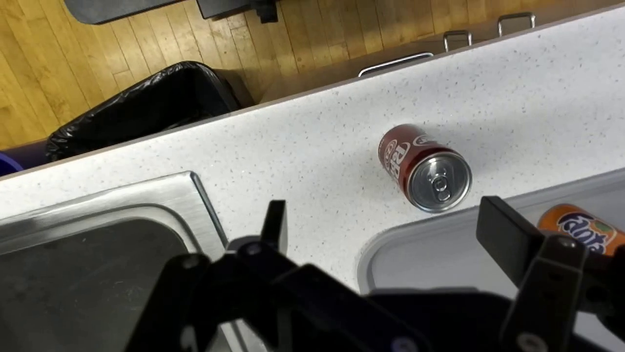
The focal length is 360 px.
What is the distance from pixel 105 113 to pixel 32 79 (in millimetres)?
757

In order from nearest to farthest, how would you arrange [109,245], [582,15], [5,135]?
1. [582,15]
2. [109,245]
3. [5,135]

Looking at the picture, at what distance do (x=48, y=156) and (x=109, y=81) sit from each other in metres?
0.563

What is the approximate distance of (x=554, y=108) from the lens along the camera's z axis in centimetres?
39.8

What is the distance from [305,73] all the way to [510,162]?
96.1 centimetres

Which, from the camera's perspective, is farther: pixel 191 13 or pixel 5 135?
pixel 5 135

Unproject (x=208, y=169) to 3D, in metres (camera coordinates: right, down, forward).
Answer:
(-0.118, -0.007, 0.398)

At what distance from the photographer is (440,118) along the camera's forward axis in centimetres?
39.5

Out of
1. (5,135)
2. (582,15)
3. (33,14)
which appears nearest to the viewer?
(582,15)

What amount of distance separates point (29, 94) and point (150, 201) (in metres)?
1.223

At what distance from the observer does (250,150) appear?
15.48 inches

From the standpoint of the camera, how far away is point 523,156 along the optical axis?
414mm

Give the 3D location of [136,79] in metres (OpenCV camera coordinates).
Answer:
(-0.625, -0.340, 1.256)

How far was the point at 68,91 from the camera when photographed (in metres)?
1.259

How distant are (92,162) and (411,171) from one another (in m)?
0.332

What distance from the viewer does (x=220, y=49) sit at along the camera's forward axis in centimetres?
123.0

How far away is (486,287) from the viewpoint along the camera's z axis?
18.23 inches

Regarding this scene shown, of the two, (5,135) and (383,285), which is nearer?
(383,285)

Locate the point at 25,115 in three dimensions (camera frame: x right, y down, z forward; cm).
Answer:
(-103.4, -21.9, 128.2)

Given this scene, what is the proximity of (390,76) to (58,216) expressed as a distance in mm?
395

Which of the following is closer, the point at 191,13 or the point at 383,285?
the point at 383,285

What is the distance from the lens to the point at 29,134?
51.62 inches

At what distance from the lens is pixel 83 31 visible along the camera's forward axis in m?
1.188
